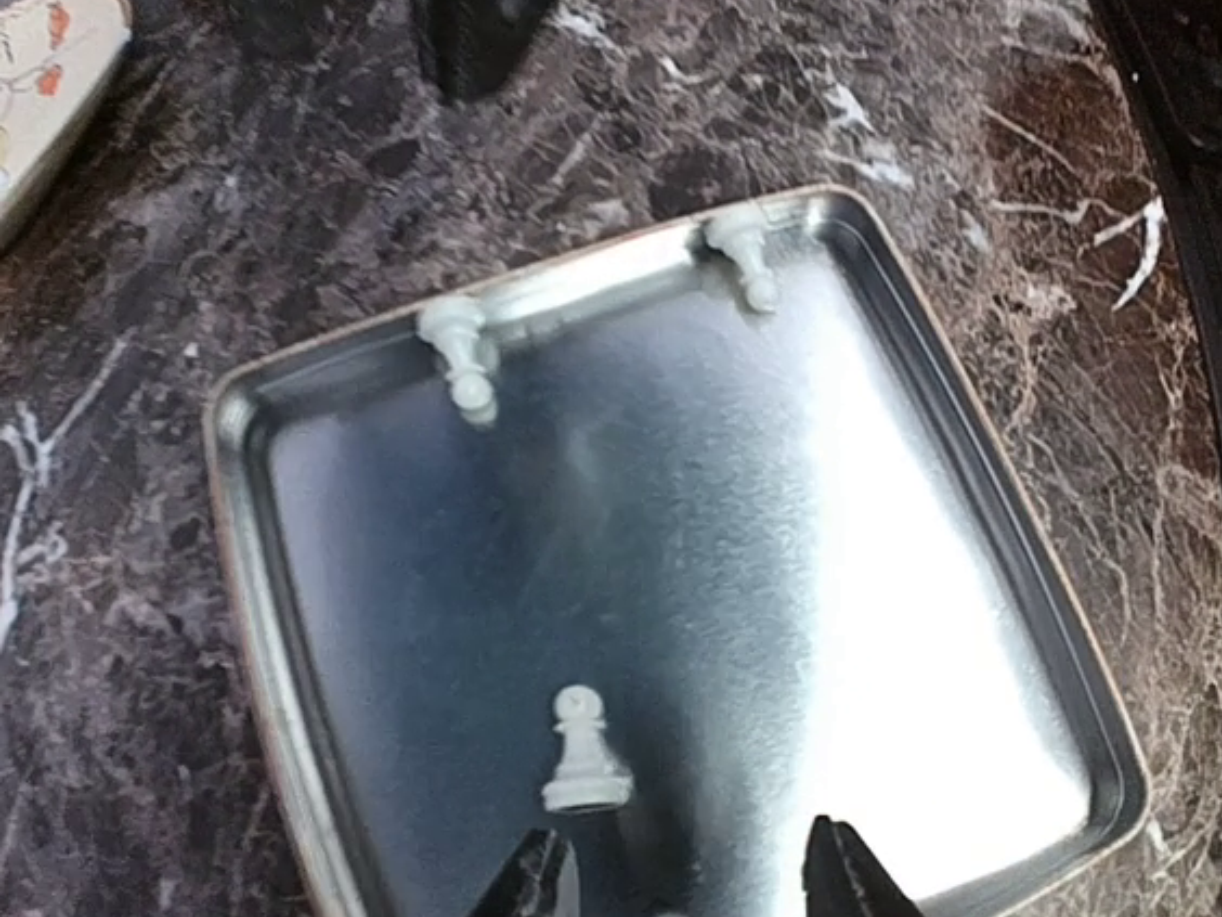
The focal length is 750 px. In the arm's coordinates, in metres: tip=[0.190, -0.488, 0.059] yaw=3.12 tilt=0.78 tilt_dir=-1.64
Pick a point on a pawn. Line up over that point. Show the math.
Pawn: pixel (590, 781)
Spot straight below the gripper: (680, 820)
Error right in the image ≈ -0.018 m
Error up in the image ≈ 0.009 m
Image right, in the arm's axes = (cos(yaw), sin(yaw)) = (cos(3.12), sin(3.12)) = (-1.000, 0.022)
Image up, in the arm's axes = (-sin(yaw), cos(yaw)) = (-0.022, -1.000)
Move = error right × image right + error up × image up = -0.018 × (-1.000, 0.022) + 0.009 × (-0.022, -1.000) = (0.018, -0.009) m
Goal = tip + move = (0.190, -0.488) + (0.018, -0.009) = (0.208, -0.497) m
Length of the move = √(0.018² + (-0.009)²) = 0.02012 m
Lined up before moving (within 0.02 m)? 0.02012 ≥ 0.02, so no
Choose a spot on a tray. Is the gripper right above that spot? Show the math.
Tray: pixel (729, 517)
Spot straight below the gripper: (680, 820)
Error right in the image ≈ 0.011 m
Error up in the image ≈ 0.063 m
Image right, in the arm's axes = (cos(yaw), sin(yaw)) = (cos(3.12), sin(3.12)) = (-1.000, 0.022)
Image up, in the arm's axes = (-sin(yaw), cos(yaw)) = (-0.022, -1.000)
Move = error right × image right + error up × image up = 0.011 × (-1.000, 0.022) + 0.063 × (-0.022, -1.000) = (-0.012, -0.063) m
Goal = tip + move = (0.190, -0.488) + (-0.012, -0.063) = (0.178, -0.551) m
Length of the move = √((-0.012)² + (-0.063)²) = 0.064 m
Lined up (within 0.02 m)? 0.064 ≥ 0.02, so no
